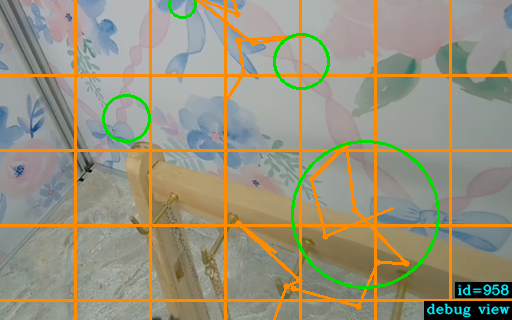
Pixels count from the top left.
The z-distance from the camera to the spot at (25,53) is 61.1 centimetres.
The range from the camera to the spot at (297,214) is 19.1 centimetres.
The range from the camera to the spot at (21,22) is 58.7 centimetres.
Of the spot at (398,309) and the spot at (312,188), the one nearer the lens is the spot at (398,309).
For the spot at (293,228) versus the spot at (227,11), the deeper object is the spot at (227,11).
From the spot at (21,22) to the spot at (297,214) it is 66.7 centimetres.
